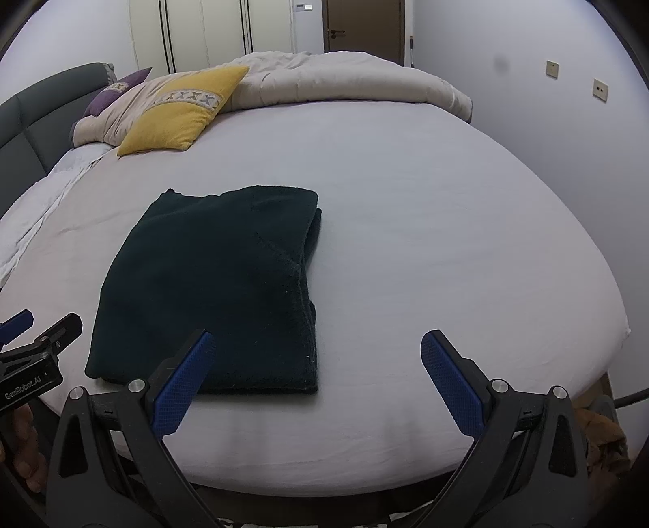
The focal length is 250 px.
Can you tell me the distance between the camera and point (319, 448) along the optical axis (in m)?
0.141

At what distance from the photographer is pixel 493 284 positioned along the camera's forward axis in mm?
217

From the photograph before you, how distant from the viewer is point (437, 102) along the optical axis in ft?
2.286

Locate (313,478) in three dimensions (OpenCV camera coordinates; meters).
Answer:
(-0.004, 0.143, 0.126)

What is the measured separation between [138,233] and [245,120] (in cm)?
58.0

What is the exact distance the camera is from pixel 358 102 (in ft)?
2.322

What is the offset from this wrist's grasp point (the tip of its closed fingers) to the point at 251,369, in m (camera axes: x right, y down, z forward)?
(-0.048, 0.035, 0.031)

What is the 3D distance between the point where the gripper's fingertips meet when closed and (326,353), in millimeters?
68

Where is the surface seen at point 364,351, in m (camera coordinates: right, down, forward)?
(0.036, 0.067, 0.188)

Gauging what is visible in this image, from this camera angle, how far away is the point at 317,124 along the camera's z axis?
56.8cm

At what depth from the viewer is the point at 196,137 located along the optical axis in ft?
1.936

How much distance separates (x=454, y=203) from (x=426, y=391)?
0.261 m

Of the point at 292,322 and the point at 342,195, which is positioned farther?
the point at 342,195

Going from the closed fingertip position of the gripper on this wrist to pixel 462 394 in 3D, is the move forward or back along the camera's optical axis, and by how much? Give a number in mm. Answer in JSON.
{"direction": "back", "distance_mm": 58}

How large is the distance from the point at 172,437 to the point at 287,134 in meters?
0.595

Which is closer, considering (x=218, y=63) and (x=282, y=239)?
(x=282, y=239)

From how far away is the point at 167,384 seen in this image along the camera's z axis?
0.069m

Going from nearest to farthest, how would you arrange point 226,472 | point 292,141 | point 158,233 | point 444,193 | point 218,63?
1. point 226,472
2. point 158,233
3. point 444,193
4. point 292,141
5. point 218,63

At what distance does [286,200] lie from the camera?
28.1 cm

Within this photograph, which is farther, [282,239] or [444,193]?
[444,193]

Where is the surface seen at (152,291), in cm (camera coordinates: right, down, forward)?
(-15.9, 2.4, 20.2)

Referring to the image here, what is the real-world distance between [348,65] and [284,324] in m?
0.960

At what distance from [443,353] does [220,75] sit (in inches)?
35.94

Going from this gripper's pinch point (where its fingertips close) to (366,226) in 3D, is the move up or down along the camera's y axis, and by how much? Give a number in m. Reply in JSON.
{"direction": "up", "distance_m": 0.083}

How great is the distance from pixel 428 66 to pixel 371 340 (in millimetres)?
2914

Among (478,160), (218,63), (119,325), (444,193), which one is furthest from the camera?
(218,63)

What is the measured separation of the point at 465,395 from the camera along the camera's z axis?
2.70 inches
